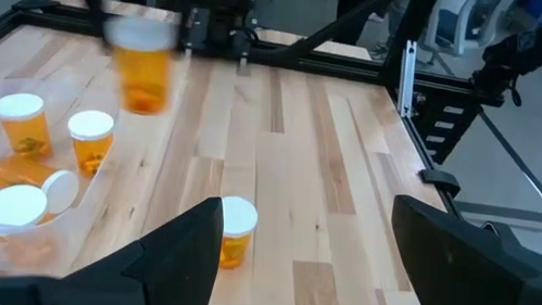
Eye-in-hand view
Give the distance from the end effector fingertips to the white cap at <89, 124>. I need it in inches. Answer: roughly 13.8 inches
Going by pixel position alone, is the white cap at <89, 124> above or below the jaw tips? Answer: above
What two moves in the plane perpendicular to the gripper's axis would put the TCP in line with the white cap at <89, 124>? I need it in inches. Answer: left: 8.6 inches, then down: 1.9 inches
